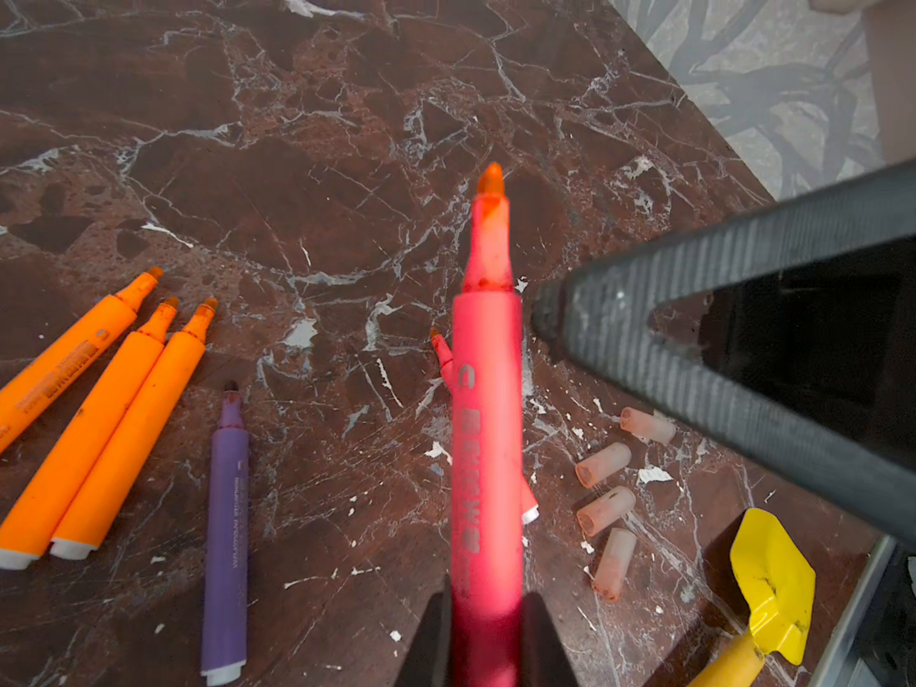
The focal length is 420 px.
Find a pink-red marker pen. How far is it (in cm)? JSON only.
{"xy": [485, 544], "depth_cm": 8.4}
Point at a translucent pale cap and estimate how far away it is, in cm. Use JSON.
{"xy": [610, 460], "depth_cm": 26.7}
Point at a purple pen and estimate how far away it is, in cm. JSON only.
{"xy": [224, 625], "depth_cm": 17.3}
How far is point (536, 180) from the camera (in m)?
0.37
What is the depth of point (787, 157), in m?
0.56
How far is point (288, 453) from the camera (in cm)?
21.9
